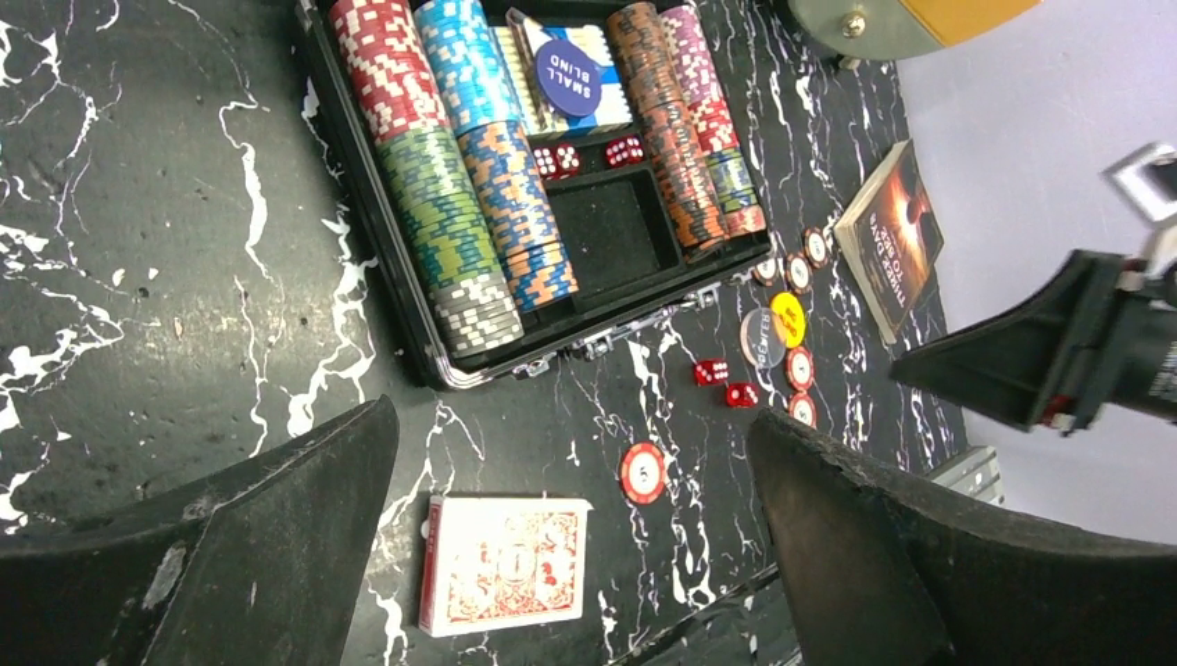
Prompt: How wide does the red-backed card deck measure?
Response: Approx. 2.6 inches

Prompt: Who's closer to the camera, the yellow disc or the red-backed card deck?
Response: The red-backed card deck

